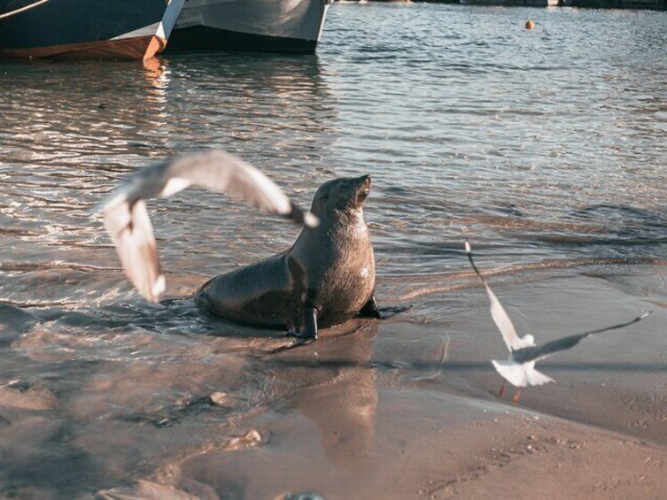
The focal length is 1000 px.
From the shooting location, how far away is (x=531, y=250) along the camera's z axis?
279 inches

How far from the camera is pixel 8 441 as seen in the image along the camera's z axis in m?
3.57

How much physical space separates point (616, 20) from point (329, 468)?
5358 centimetres

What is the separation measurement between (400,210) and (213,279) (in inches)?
121

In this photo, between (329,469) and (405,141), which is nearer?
(329,469)

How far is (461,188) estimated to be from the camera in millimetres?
9248

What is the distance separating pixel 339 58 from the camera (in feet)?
76.4

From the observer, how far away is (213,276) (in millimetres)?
6302

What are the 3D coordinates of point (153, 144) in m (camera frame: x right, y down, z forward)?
(-2.06, -1.21, 11.40)

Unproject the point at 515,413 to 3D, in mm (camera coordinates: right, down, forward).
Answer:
(707, 638, 3874)

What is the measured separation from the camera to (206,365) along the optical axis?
4.53 meters

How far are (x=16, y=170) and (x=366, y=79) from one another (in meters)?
10.8

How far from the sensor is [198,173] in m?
3.08

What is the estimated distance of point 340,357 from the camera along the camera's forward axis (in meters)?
4.68

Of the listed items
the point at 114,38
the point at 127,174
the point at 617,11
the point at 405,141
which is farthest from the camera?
the point at 617,11

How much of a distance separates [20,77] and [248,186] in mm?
15079

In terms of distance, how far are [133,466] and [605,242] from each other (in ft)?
15.9

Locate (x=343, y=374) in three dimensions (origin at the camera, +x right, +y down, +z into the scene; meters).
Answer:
(0.04, 0.56, 4.43)

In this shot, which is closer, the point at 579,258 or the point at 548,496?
the point at 548,496

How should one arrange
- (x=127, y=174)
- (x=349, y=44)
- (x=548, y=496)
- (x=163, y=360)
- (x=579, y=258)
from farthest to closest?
1. (x=349, y=44)
2. (x=127, y=174)
3. (x=579, y=258)
4. (x=163, y=360)
5. (x=548, y=496)

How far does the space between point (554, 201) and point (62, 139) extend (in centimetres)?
565

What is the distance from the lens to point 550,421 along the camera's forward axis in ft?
12.5

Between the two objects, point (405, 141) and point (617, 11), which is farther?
point (617, 11)
